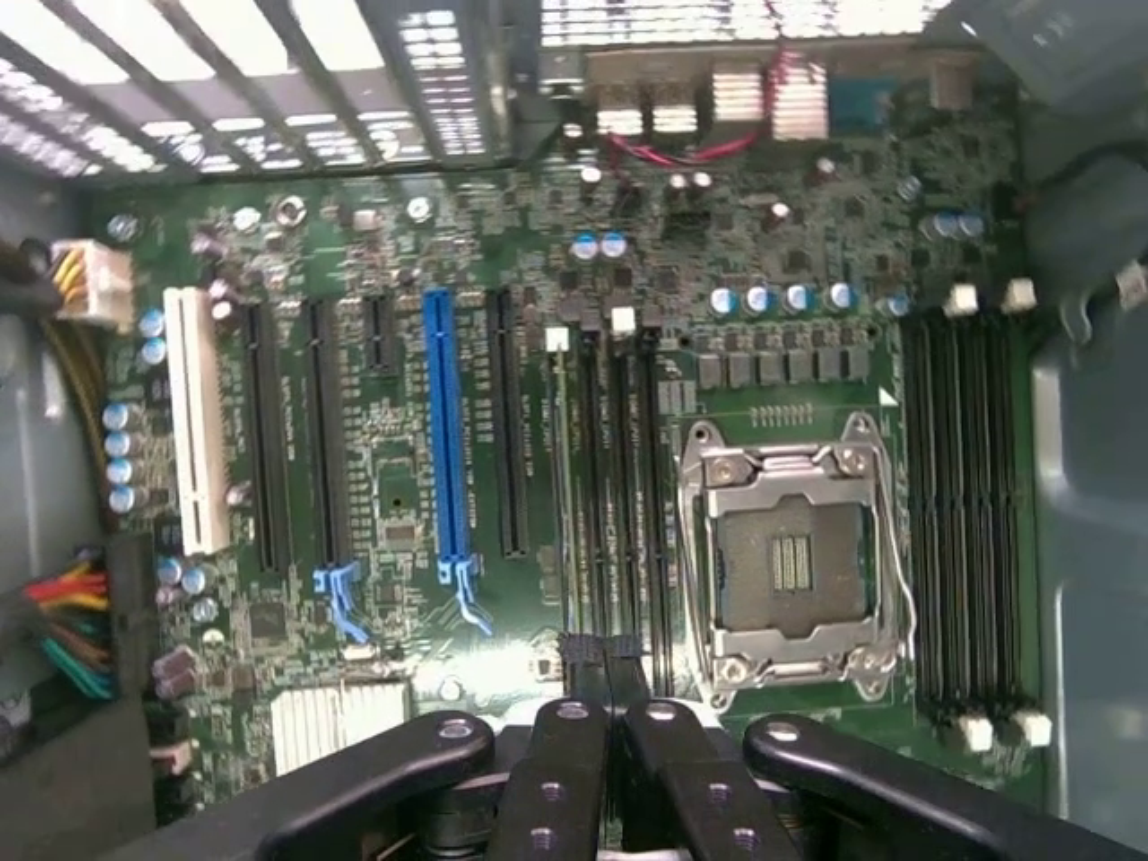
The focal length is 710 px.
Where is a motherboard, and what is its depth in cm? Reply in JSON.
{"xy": [449, 422], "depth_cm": 23.3}
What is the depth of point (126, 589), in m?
0.223
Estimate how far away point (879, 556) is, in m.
0.247
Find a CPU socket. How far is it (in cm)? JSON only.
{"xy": [795, 583], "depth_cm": 24.6}
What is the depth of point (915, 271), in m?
0.248
